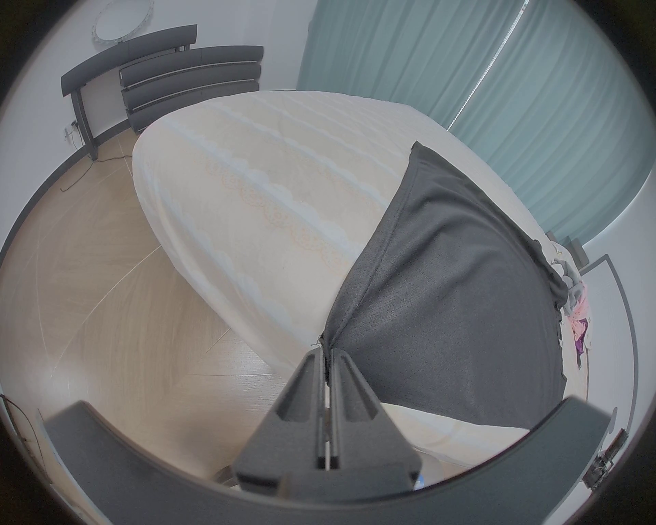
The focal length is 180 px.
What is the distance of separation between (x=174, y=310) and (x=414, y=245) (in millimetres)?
613

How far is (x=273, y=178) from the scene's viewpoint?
15.0 centimetres

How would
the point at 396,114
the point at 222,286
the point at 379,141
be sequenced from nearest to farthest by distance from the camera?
the point at 222,286
the point at 379,141
the point at 396,114

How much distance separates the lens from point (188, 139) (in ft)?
0.500

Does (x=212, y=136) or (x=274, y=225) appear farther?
(x=212, y=136)

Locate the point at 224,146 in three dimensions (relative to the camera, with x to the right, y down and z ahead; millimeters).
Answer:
(-114, -128, 158)

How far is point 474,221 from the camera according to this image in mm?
211

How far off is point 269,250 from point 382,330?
9.9cm

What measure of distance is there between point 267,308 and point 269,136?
203 millimetres

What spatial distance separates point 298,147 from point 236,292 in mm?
175

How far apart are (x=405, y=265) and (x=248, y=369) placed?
0.488m

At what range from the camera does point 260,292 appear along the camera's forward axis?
122 mm

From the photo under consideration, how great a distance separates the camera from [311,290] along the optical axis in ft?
0.395

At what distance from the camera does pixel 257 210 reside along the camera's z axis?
0.439 feet

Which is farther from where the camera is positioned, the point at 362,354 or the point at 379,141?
the point at 379,141

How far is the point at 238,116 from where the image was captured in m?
0.195

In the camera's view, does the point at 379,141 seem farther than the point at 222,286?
Yes

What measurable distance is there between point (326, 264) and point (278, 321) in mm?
54

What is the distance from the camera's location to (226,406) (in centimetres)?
34.6

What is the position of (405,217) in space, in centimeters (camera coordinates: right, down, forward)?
(8.0, -4.6, 16.9)

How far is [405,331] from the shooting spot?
0.388ft

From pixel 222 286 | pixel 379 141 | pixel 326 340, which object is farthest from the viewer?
pixel 379 141

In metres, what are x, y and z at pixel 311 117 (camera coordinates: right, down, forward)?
(-0.028, -0.248, 0.251)
